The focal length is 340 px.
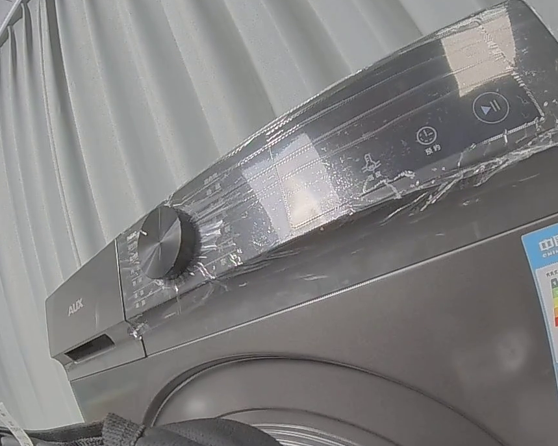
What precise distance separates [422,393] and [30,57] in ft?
7.387

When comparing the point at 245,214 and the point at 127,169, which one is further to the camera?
the point at 127,169

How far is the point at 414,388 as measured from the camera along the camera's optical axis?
7.22 inches

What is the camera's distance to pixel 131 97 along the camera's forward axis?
43.53 inches

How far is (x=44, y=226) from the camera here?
1.309 m

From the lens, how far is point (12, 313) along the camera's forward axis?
1534 mm

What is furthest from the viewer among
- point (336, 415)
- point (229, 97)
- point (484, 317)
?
point (229, 97)

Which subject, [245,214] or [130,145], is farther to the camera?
[130,145]

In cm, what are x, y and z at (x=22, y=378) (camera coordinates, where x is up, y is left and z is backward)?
(-83.6, 151.1, -150.9)

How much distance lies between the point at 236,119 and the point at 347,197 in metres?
0.737

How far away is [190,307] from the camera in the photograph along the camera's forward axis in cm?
26.0

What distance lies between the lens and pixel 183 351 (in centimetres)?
26.6

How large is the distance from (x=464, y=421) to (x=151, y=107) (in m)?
1.125

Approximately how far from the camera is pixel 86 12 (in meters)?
1.238

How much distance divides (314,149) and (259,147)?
0.145 ft

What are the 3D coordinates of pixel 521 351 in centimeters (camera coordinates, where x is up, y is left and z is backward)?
(-6.3, -13.5, -15.4)

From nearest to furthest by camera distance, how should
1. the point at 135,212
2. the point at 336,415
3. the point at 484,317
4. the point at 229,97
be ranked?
the point at 484,317, the point at 336,415, the point at 229,97, the point at 135,212

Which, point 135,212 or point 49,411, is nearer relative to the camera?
point 135,212

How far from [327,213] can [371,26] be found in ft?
2.316

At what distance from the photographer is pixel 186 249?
25.0 cm

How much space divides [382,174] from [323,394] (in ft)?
0.499

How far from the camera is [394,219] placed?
18.8cm

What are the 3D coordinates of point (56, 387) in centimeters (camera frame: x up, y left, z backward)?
(-74.6, 107.8, -128.7)
